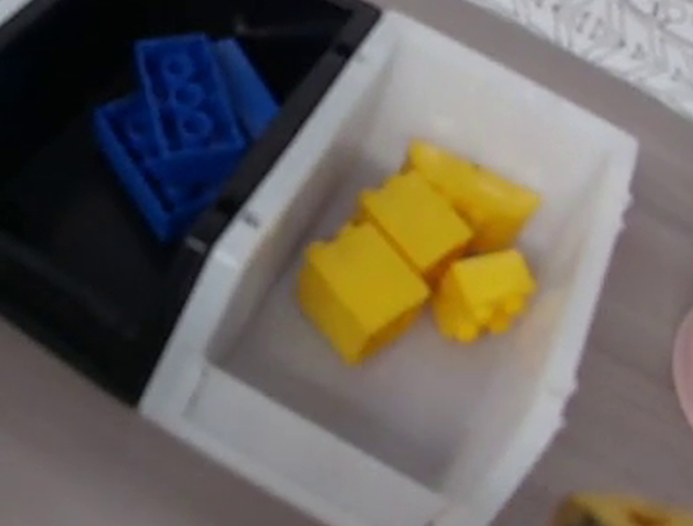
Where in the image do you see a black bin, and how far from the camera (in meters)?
[16,265], 0.267 meters

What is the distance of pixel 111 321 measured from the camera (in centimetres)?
26.2

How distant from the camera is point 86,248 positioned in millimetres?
325

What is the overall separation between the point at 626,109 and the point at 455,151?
15.9 cm

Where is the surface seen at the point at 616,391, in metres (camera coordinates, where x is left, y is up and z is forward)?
(-0.123, -0.060, 0.346)

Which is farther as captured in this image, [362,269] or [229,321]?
[362,269]

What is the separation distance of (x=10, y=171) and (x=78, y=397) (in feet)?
0.351

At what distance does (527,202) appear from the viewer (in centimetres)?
34.7

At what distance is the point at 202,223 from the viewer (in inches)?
9.99

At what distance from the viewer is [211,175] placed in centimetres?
32.5

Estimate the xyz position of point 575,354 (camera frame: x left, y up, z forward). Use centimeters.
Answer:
(-7.6, -3.1, 25.8)

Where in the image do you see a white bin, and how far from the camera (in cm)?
[304, 449], 25.9 cm

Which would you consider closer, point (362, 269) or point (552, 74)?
point (362, 269)

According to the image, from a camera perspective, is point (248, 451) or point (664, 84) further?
point (664, 84)

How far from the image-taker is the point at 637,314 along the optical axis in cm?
37.1

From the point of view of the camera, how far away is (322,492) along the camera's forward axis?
0.259 metres

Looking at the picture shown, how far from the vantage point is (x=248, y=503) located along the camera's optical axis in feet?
0.942

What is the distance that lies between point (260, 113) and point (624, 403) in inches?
8.18

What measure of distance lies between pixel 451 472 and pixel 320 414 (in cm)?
5.6
